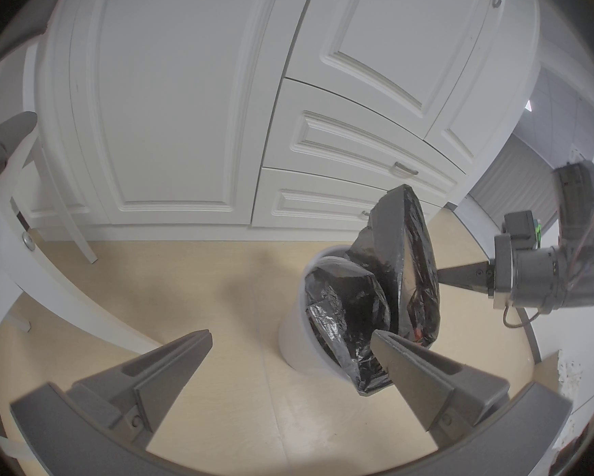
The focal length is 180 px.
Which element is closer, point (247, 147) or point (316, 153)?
point (247, 147)

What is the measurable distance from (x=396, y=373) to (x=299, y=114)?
0.38m

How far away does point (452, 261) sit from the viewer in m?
0.95

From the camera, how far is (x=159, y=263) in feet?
1.33

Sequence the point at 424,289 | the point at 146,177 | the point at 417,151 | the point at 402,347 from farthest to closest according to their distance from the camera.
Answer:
the point at 417,151, the point at 146,177, the point at 424,289, the point at 402,347

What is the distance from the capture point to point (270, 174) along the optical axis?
0.39 m

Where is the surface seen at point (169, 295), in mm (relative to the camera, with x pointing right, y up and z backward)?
(-319, -140, -365)

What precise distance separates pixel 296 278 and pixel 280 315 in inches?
4.96

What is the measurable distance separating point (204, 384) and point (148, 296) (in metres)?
0.25

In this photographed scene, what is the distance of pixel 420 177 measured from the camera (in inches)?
19.42

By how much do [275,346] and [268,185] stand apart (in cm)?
38.2

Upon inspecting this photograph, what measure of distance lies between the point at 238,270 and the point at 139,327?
0.30 m

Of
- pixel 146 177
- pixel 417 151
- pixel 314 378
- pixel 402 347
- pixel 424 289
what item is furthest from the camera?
pixel 417 151

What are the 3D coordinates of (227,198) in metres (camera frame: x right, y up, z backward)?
(-0.168, 0.097, -0.403)

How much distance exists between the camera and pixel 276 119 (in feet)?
0.96

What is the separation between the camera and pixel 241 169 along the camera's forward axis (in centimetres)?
35.6

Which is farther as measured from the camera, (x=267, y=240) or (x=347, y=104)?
(x=267, y=240)

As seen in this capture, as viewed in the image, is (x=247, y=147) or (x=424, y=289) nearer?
(x=424, y=289)

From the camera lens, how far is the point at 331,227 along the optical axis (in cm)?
59.0

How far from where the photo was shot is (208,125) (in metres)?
0.27

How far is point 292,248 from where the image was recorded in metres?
0.59

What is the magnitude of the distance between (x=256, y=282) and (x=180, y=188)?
12.01 inches

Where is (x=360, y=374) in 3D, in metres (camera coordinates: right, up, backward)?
(0.068, -0.143, -0.150)
